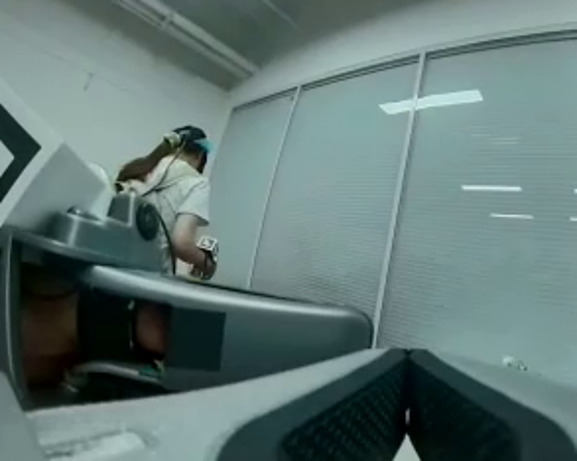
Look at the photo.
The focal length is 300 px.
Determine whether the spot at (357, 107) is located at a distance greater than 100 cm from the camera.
yes
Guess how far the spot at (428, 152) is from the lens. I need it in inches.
Looks like 53.3 in.
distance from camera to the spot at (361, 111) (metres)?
Depth: 1.795 m.
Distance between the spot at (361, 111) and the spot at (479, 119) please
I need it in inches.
The distance is about 32.1 in.
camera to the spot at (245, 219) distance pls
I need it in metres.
It's about 2.547 m away.
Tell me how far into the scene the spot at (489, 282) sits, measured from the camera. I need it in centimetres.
Estimated at 102.5 cm.
